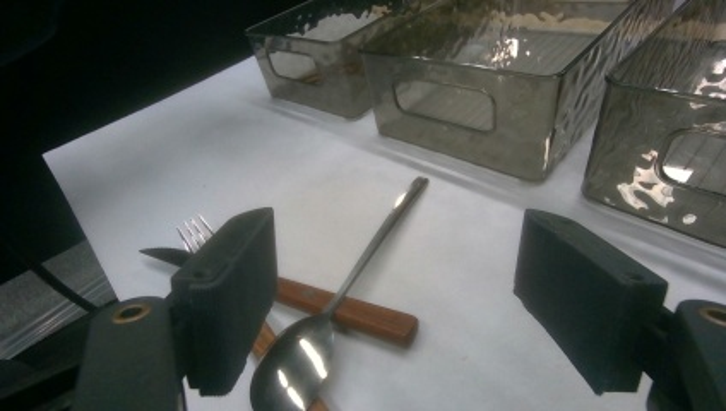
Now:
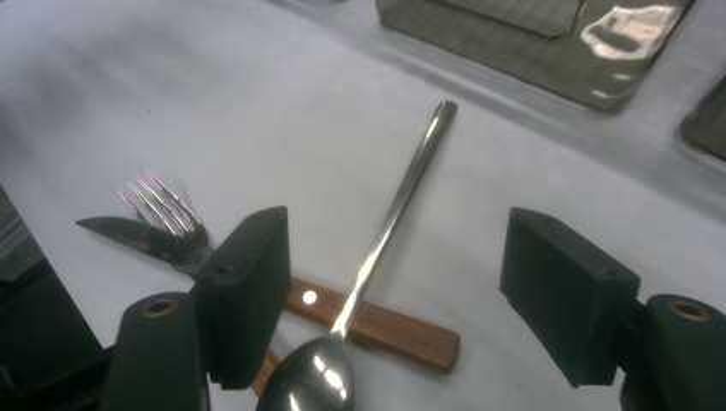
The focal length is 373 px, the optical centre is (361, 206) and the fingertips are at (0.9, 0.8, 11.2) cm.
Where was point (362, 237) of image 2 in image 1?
[351, 260]
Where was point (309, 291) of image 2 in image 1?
[305, 289]
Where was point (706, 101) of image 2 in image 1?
[590, 172]
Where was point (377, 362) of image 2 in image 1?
[354, 343]
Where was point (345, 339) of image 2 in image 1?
[330, 318]
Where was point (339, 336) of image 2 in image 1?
[326, 316]
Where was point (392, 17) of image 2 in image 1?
[387, 129]
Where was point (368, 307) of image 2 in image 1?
[351, 300]
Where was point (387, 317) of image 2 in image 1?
[364, 306]
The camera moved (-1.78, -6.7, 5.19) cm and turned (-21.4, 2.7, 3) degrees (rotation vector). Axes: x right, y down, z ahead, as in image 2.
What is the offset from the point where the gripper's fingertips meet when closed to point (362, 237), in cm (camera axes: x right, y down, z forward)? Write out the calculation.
Match in image 1: (351, 260)
Lens distortion: small
Without the rotation = (351, 260) rotated by (21.4, -2.7, -3) degrees = (332, 120)
Shift in y = 120 − 237 = -117 px
Pixels from centre = 120 − 206 = -86 px
Depth = (focal length × move down − pixels from centre × move ahead) ÷ shift = (373 × (-6.7) − (-86) × 5.19) ÷ (-117) = (-2499.1 − (-446.34)) ÷ (-117) = -2052.76 ÷ (-117) = 17.5 cm
Right of the camera = (x − centre x) × depth ÷ focal length = (362 − 361) × 17.5 ÷ 373 = 0.0 cm
Down from the camera = (y − centre y) × depth ÷ focal length = (237 − 206) × 17.5 ÷ 373 = 1.5 cm
Offset = (right, down, depth) − fingertips = (0.0, 1.5, 17.5) − (0.9, 0.8, 11.2) = (-0.9, 0.7, 6.3) cm
Between the fingers? no
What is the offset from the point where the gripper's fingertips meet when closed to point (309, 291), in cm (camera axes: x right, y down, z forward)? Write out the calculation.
Match in image 1: (305, 289)
Lens distortion: small
Without the rotation = (305, 289) rotated by (21.4, -2.7, -3) degrees = (288, 151)
Shift in y = 151 − 291 = -140 px
Pixels from centre = 151 − 206 = -55 px
Depth = (focal length × move down − pixels from centre × move ahead) ÷ shift = (373 × (-6.7) − (-55) × 5.19) ÷ (-140) = (-2499.1 − (-285.45)) ÷ (-140) = -2213.65 ÷ (-140) = 15.8 cm
Right of the camera = (x − centre x) × depth ÷ focal length = (309 − 361) × 15.8 ÷ 373 = -2.2 cm
Down from the camera = (y − centre y) × depth ÷ focal length = (291 − 206) × 15.8 ÷ 373 = 3.6 cm
Offset = (right, down, depth) − fingertips = (-2.2, 3.6, 15.8) − (0.9, 0.8, 11.2) = (-3.1, 2.8, 4.6) cm
Between the fingers? no
